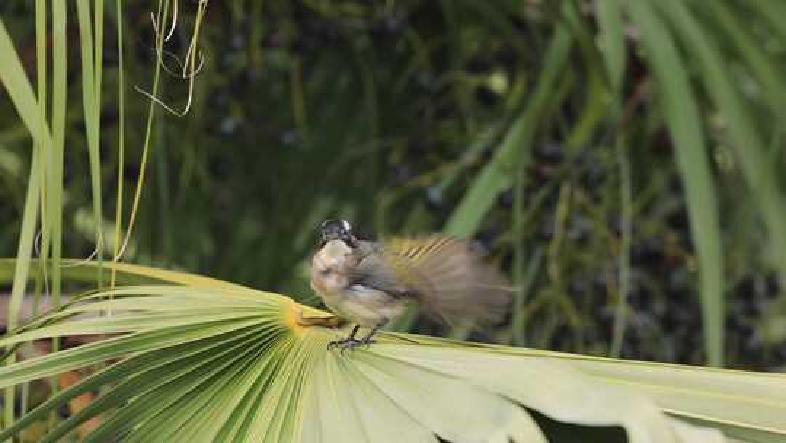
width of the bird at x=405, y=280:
0.07 metres
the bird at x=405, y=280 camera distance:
1.61 metres
